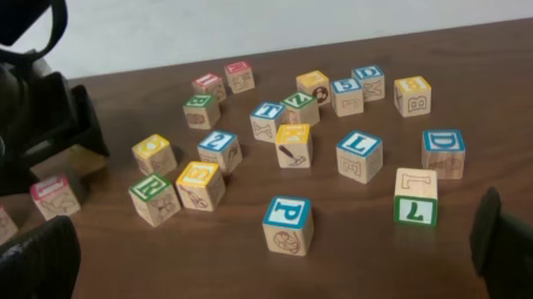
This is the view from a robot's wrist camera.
Which lateral direction should the end effector move to get clear of the green-faced cube at (153, 194)?
right
Looking at this image, if the gripper moves 10 cm forward, will the fingertips stop short of the green-faced cube at (153, 194)?
yes
Using the green block at (414, 208) as the anchor, which vertical direction in the image is the yellow-topped cube at (293, 136)? Answer up or down.
up
For reaching the yellow-topped cube at (293, 136), does the green-faced cube at (153, 194) go up or down in the picture?
up
